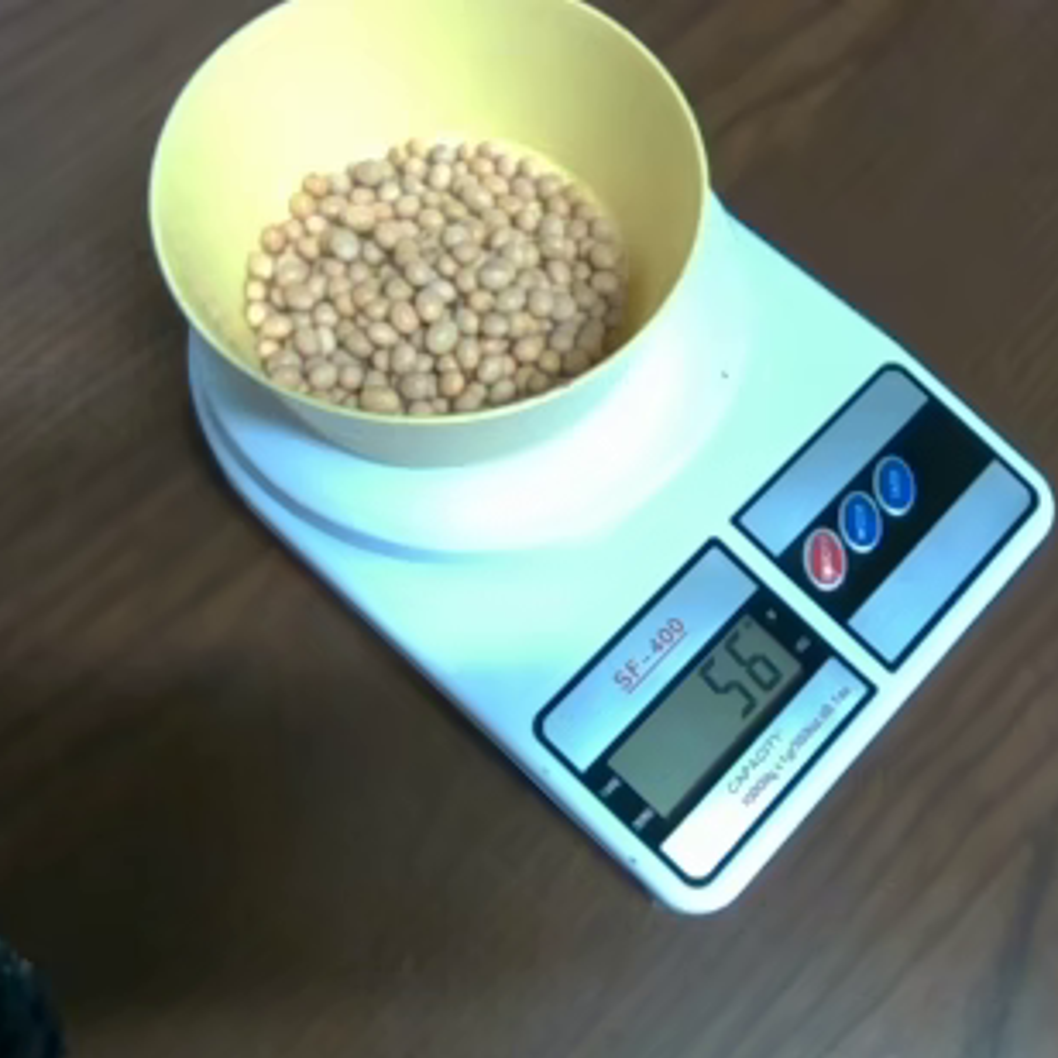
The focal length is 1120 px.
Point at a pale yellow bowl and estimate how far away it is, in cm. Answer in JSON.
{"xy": [348, 73], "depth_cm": 27.1}
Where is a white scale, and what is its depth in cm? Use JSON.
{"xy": [678, 589], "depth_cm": 27.4}
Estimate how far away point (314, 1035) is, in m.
0.25
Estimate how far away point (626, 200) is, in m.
0.27
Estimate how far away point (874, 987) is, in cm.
26.1
